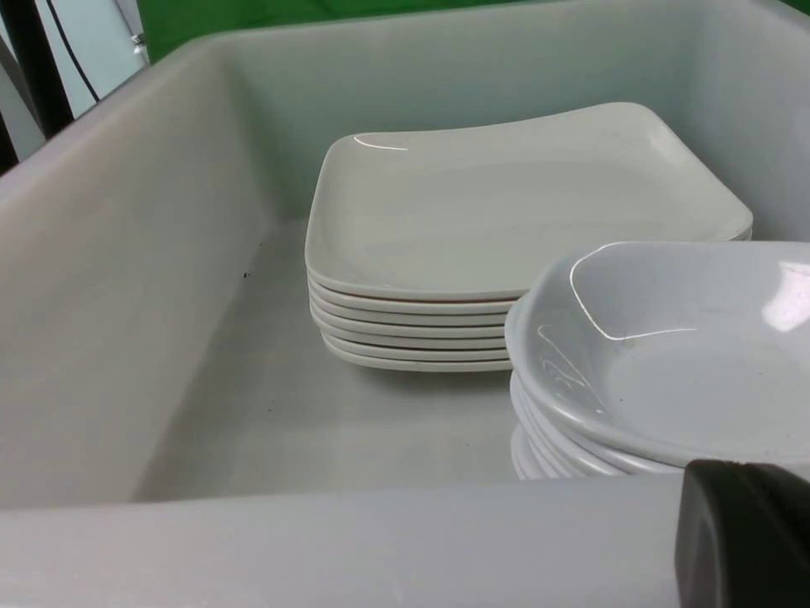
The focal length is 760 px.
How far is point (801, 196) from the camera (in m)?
0.405
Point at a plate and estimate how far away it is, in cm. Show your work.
Position in the image: (452, 208)
Opposite edges: (308, 232), (719, 181)
Span in pixels = √((719 − 308)² + (232 − 181)²) = 414 px
True span ≈ 23.5 cm
Depth = focal length × true span ÷ span in pixels = 760 × 23.5 ÷ 414 = 43.1 cm
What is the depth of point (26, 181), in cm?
31.7
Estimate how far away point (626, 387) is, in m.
0.255
